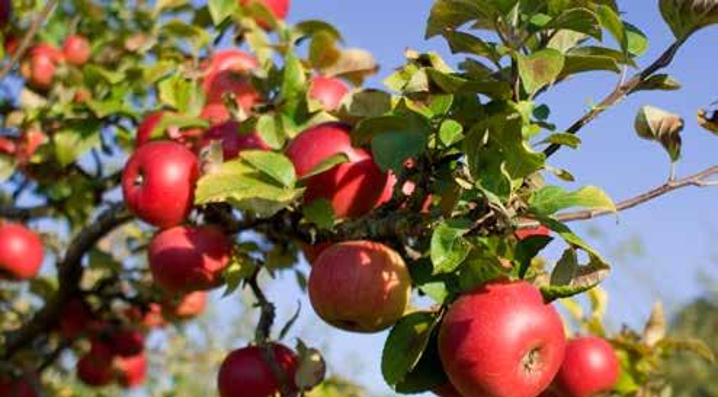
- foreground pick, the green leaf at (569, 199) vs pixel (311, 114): green leaf at (569, 199)
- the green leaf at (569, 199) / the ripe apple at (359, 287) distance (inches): 7.0
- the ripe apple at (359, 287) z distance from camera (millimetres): 1047
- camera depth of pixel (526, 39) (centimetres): 101.1
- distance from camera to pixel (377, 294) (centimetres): 104.9
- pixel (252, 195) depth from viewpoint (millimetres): 1078
